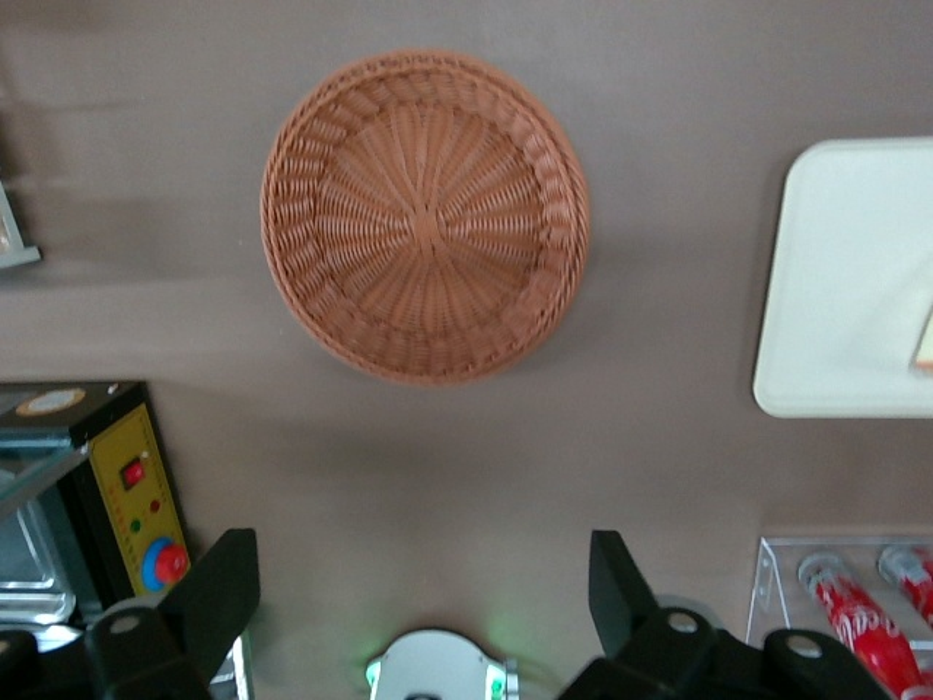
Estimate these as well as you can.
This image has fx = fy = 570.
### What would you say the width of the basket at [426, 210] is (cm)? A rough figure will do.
It's about 29 cm across.

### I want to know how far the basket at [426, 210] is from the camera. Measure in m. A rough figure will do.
0.53 m.

